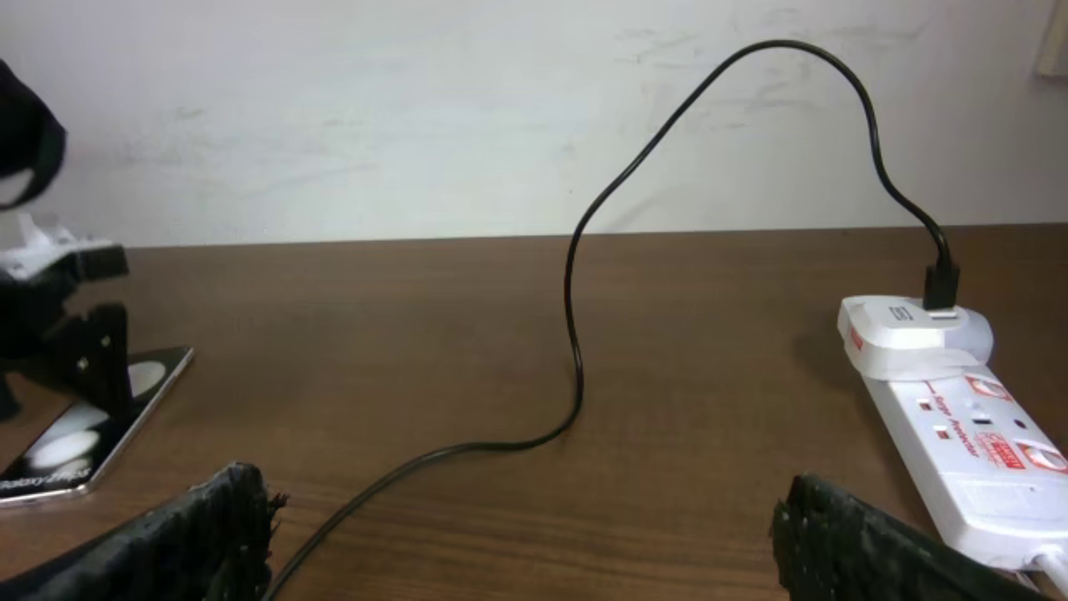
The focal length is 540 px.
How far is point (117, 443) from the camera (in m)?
0.381
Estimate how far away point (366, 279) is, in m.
0.580
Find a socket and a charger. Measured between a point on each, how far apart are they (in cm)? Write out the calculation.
Socket: pixel (952, 409), depth ≈ 28.9 cm
Charger: pixel (942, 287), depth ≈ 30.9 cm
Gap across the image ≈ 6.7 cm
Depth gap = 30.9 - 28.9 = 2.0 cm
Total distance = √(gap across the image² + depth gap²) = √(6.7² + 2.0²) = 7.0 cm
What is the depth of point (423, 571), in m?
0.273
